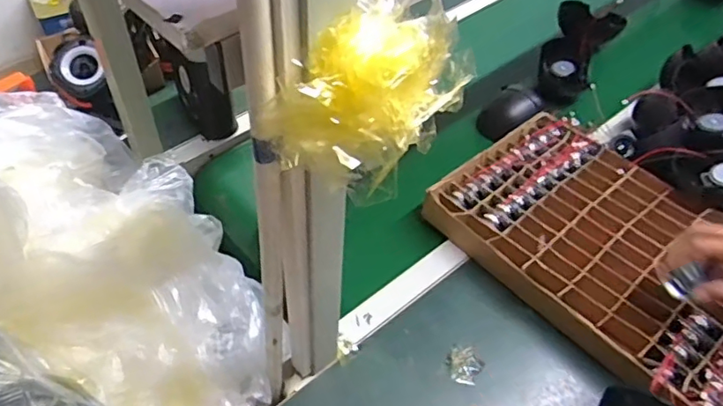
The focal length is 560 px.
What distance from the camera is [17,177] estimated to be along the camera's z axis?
761 millimetres

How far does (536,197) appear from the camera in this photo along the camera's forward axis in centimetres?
87.5

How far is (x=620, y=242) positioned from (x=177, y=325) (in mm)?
612

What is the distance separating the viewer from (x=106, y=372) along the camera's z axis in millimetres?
605

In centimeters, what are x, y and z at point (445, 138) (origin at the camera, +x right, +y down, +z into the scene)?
(15.1, -12.1, 105.4)

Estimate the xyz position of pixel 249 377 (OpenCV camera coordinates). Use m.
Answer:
(-0.142, 0.217, 0.687)

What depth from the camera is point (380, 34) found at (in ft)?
1.07

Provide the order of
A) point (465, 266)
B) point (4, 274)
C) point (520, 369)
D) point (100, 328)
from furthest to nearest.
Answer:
1. point (465, 266)
2. point (520, 369)
3. point (100, 328)
4. point (4, 274)

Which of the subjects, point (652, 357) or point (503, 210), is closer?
point (652, 357)

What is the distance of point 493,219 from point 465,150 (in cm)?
23.9

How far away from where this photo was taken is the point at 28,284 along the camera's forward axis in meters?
0.59

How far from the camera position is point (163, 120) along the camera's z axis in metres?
0.90

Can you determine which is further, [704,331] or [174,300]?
[704,331]

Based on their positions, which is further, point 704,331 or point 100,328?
point 704,331

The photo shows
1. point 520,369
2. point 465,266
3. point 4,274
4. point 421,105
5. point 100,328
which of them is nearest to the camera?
point 421,105

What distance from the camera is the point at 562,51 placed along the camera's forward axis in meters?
1.11

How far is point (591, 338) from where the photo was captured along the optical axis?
0.74m

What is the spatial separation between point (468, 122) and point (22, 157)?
0.76m

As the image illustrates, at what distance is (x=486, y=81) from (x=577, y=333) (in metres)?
0.50

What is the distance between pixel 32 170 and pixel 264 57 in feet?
2.00

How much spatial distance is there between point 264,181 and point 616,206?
0.62m

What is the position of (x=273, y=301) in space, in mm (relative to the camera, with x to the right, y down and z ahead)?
(-91, 100, 560)

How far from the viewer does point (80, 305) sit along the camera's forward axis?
68.0cm
